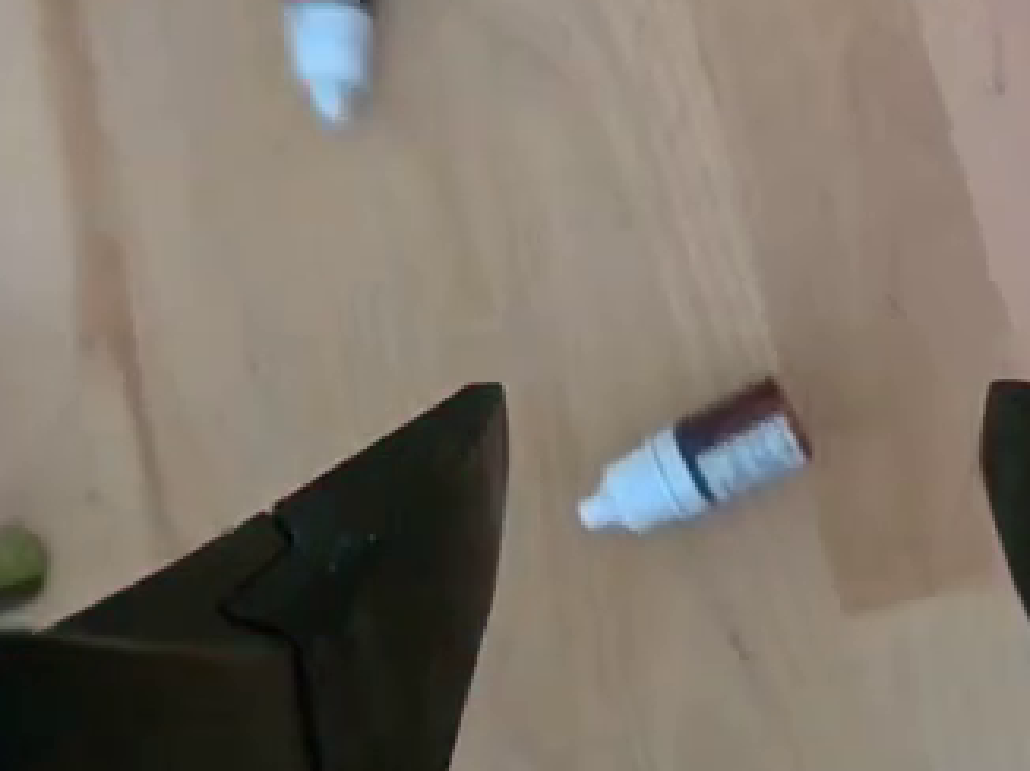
The small bottle at (734, 447) — real length, in mm? No need to be exact.
At full length, the small bottle at (734, 447) measures close to 49 millimeters.

Verify: width of the small bottle at (734, 447) > 40 millimeters?
no

So how far away from us is the small bottle at (734, 447) in this picture, in mm? No need to be exact.
The distance between the lens and the small bottle at (734, 447) is 199 millimeters.

